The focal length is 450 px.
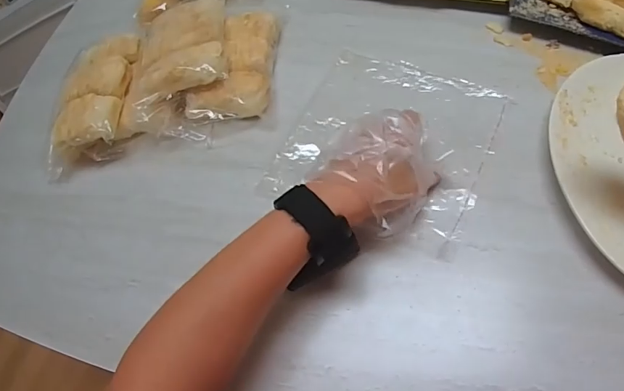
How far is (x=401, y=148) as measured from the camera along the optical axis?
0.343 meters

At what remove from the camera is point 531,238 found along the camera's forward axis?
36.1 centimetres

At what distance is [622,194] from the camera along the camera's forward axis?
13.71 inches

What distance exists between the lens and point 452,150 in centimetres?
41.4

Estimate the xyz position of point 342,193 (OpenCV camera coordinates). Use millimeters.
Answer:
(22, -1, 318)

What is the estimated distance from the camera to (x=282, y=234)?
0.295 meters

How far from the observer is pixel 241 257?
0.286 metres

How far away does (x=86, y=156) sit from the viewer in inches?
19.68

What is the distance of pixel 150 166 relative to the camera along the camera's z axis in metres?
0.476

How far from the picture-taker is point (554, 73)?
438 mm

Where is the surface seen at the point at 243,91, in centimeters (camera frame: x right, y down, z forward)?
(-7.5, -10.9, 45.7)

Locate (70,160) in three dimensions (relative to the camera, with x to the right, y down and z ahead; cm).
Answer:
(-30.7, -5.7, 50.0)
